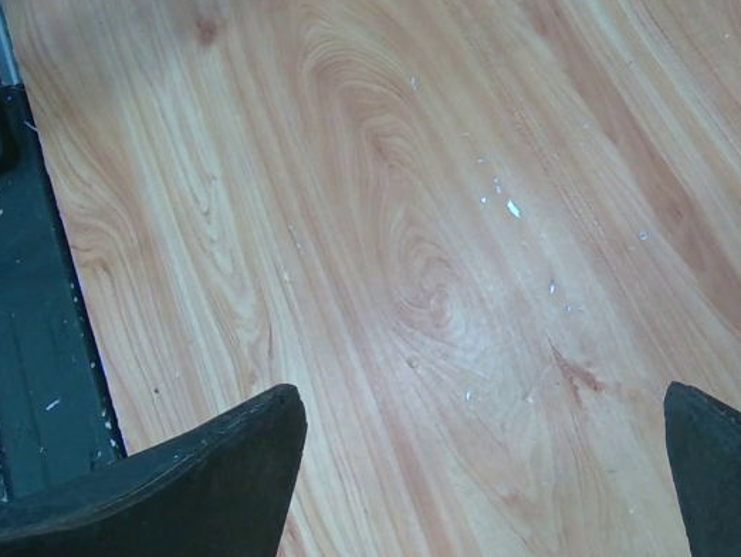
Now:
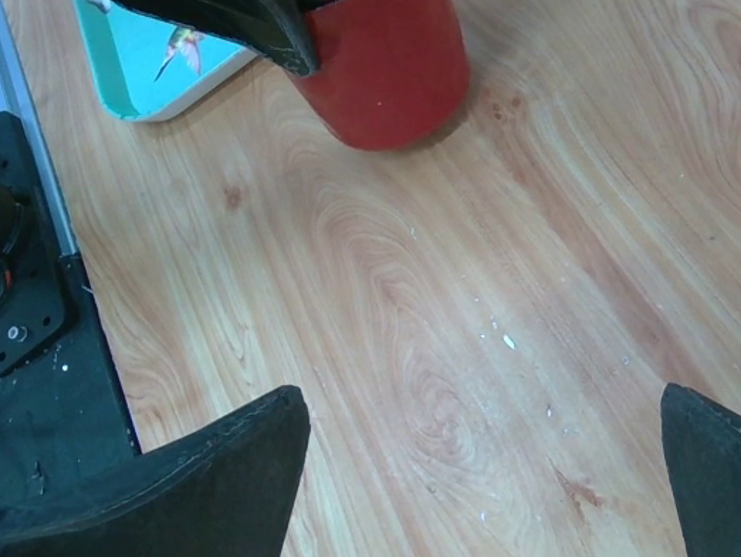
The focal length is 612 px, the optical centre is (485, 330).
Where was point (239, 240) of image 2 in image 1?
[211, 80]
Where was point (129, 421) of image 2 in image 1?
[74, 275]
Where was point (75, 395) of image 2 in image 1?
[12, 243]
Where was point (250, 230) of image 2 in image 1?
[225, 70]
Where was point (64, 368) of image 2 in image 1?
[0, 212]
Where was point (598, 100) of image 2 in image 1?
out of view
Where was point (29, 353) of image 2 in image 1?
out of view
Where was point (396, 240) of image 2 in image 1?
[393, 90]
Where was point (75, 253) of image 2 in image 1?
[18, 84]
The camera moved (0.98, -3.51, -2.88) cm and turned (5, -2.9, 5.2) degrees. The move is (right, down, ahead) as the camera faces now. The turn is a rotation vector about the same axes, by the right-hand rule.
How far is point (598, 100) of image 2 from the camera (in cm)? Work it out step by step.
Same point in image 1: out of view, so can't triangulate
Depth by eye ≈ 29.7 cm
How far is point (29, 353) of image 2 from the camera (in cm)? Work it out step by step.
Same point in image 1: out of view, so can't triangulate
Depth by eye ≈ 37.7 cm
